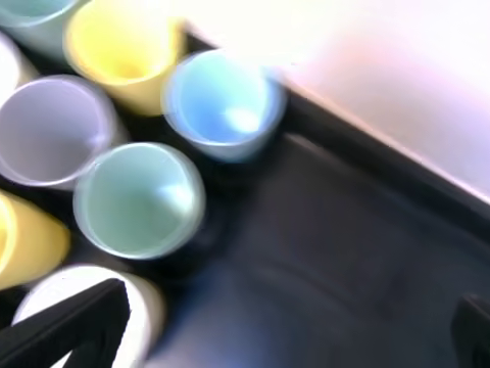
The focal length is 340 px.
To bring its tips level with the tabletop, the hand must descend 0.21 metres.
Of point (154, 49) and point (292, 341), point (154, 49) is higher.
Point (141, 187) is 0.06 metres above the tabletop.
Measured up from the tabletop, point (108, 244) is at 0.09 metres.
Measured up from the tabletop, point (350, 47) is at 0.03 metres.
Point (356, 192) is 0.00 metres above the tabletop.
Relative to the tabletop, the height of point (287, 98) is 0.04 metres.
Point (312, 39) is 0.03 metres above the tabletop.
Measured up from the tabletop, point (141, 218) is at 0.06 metres.
